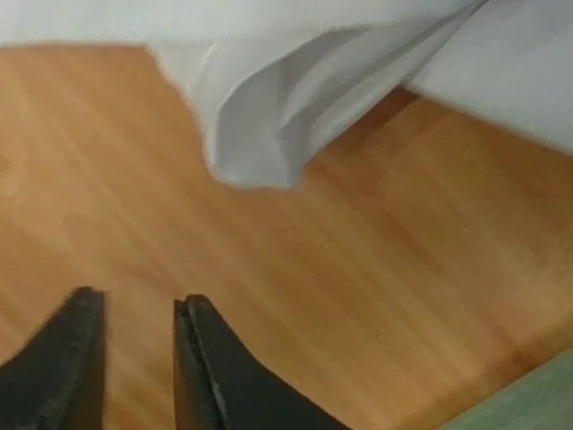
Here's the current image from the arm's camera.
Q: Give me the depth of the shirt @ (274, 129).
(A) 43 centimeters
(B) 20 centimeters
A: B
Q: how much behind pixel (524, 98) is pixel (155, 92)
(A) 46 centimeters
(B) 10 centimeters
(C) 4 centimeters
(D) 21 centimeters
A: C
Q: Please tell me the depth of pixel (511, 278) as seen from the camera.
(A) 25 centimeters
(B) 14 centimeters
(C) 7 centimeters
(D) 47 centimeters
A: A
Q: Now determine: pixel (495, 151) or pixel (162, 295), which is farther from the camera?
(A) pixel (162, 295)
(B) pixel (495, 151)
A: A
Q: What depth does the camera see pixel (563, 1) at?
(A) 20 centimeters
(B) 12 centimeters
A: A
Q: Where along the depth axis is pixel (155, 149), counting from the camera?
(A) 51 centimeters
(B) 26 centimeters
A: B
